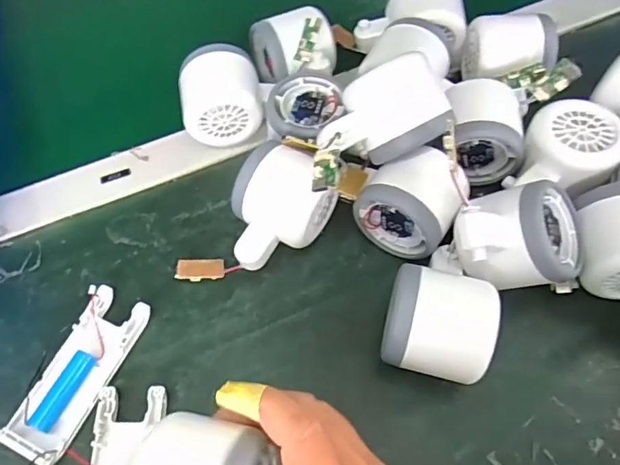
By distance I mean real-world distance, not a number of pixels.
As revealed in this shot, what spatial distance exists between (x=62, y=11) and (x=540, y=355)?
0.59 meters

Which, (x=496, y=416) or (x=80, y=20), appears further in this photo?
(x=80, y=20)

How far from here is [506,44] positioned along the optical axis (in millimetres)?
390

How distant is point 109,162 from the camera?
1.306 feet

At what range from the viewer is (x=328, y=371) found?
1.059ft

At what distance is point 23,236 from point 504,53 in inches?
14.68

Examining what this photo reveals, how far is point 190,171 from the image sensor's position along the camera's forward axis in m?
0.40

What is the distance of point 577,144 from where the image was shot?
34.2 centimetres

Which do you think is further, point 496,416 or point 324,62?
point 324,62

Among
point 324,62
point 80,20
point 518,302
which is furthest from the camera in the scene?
point 80,20

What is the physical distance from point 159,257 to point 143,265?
1.2 cm

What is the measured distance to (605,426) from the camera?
0.31m

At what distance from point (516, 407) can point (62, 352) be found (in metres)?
0.28

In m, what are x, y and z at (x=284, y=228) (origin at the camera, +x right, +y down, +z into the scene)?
(-0.017, -0.002, 0.335)

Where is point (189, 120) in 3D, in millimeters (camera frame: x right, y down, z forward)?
(-88, -82, 378)

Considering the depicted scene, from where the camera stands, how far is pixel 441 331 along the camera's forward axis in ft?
0.97

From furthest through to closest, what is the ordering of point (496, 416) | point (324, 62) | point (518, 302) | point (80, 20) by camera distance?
point (80, 20), point (324, 62), point (518, 302), point (496, 416)

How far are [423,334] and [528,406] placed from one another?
7.7 cm

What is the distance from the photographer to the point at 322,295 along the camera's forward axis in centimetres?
34.8

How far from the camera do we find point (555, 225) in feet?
1.04

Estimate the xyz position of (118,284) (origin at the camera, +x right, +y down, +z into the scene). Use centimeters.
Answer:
(-13.1, 3.6, 35.2)

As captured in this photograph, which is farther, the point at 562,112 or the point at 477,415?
the point at 562,112

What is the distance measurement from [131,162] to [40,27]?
0.994 feet
